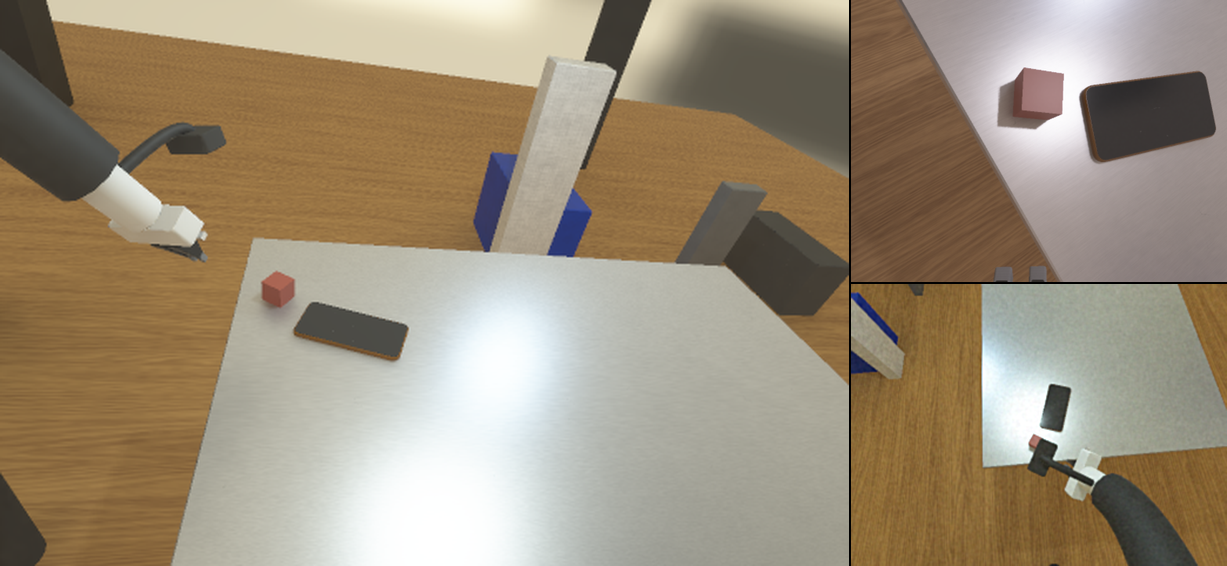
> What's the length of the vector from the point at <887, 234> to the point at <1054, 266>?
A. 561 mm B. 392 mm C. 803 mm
C
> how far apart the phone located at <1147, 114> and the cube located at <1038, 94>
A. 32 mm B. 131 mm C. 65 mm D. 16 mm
B
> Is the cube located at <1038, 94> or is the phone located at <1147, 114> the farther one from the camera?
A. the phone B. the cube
A
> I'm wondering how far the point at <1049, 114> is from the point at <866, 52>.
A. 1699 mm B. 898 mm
B
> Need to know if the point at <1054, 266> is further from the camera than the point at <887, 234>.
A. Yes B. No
B
